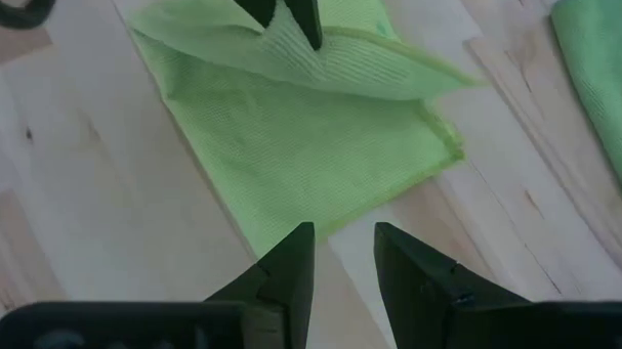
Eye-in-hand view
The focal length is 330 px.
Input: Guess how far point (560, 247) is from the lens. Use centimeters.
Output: Depth: 21.0cm.
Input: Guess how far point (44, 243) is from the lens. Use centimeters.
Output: Depth: 17.9cm.
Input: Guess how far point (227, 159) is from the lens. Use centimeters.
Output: Depth: 20.0cm.
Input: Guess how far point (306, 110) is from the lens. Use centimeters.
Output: Depth: 21.2cm.
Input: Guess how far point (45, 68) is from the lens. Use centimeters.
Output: Depth: 20.1cm.
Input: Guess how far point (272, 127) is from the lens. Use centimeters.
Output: Depth: 20.7cm.
